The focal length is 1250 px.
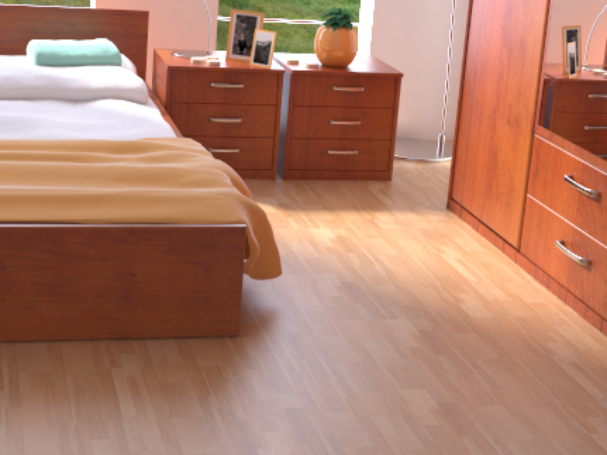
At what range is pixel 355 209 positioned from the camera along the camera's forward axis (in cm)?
444

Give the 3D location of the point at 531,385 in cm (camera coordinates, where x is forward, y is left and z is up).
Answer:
(308, -56, -38)

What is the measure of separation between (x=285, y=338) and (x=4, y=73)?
1.66 metres

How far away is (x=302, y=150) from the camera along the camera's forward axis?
15.5 feet

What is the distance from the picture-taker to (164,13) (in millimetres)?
5142

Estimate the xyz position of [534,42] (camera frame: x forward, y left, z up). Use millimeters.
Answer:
(3837, -715, 571)

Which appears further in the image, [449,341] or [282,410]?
[449,341]

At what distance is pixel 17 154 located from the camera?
3.46 metres

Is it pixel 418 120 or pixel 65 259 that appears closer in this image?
pixel 65 259

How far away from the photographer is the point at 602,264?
346 cm

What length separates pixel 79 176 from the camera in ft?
10.9

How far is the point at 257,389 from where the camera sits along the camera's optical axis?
115 inches

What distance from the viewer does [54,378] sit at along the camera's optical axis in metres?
2.90

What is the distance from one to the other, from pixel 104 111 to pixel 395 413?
1803 millimetres

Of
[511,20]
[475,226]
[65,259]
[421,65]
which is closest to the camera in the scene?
[65,259]

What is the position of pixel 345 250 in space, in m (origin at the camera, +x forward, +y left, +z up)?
(3.99, -0.13, -0.07)

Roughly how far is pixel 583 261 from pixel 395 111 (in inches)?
56.4

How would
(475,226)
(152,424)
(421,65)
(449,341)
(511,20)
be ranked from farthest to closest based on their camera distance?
(421,65)
(475,226)
(511,20)
(449,341)
(152,424)

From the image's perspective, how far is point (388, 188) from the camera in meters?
4.76

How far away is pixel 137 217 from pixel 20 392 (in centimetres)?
53

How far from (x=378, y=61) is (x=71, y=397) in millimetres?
2521

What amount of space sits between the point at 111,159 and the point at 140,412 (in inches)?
37.3

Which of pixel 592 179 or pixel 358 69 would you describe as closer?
pixel 592 179
